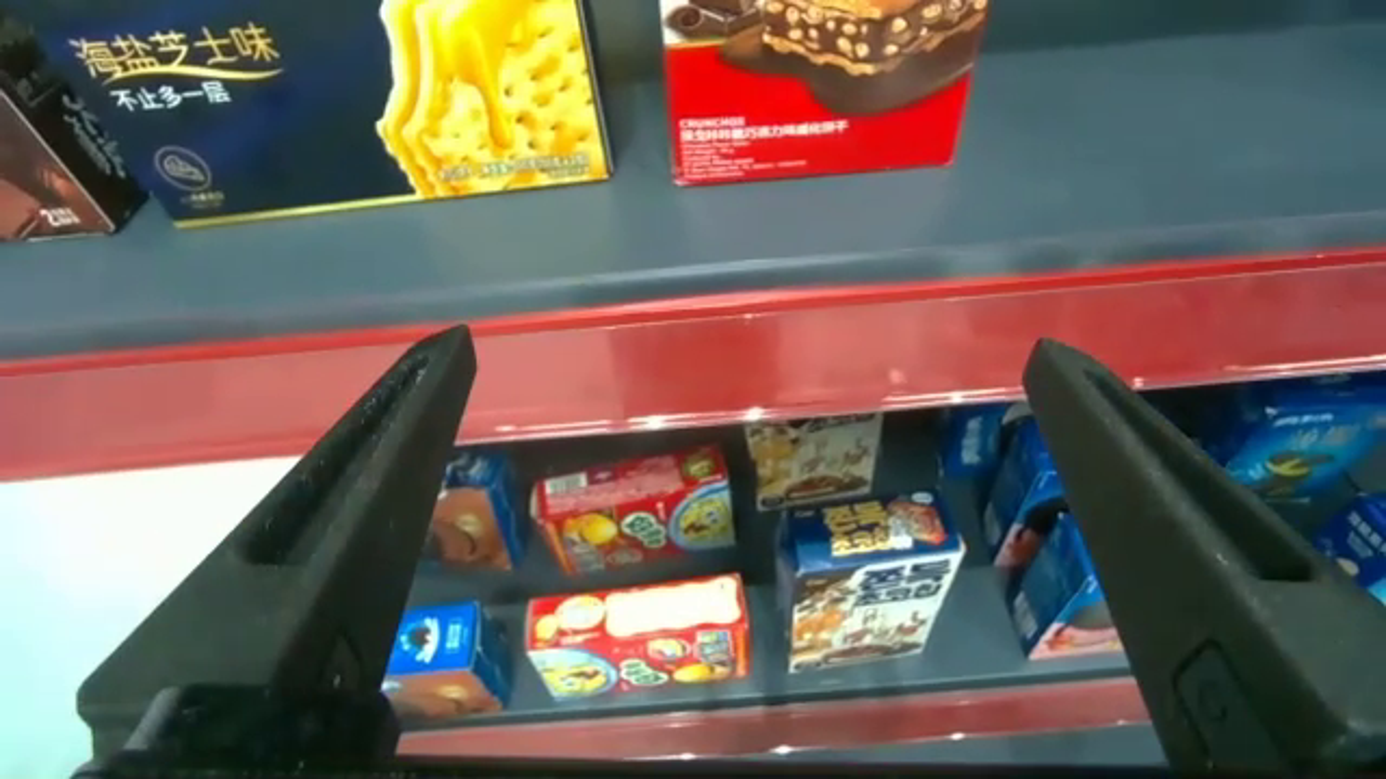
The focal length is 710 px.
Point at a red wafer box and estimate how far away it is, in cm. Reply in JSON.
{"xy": [815, 83], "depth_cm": 22.0}
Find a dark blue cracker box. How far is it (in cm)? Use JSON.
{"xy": [449, 656], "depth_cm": 45.2}
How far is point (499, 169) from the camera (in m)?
0.245
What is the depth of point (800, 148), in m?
0.237
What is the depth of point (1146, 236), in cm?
21.4
